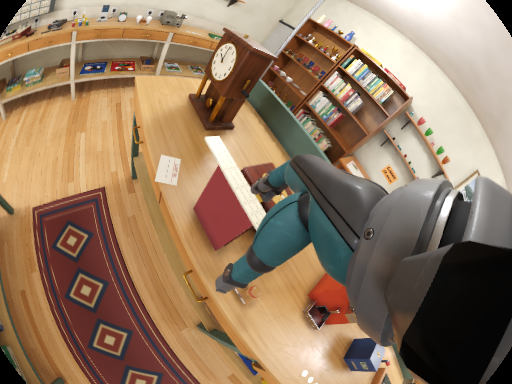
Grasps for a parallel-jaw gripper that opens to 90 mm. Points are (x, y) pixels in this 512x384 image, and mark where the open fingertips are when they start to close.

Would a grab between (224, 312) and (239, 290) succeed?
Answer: No

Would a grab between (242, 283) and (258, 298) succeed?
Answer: Yes

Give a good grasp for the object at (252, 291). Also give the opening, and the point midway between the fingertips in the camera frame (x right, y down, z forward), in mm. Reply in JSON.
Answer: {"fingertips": [[248, 281], [251, 302]], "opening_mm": 52, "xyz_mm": [-15, 236, 382]}

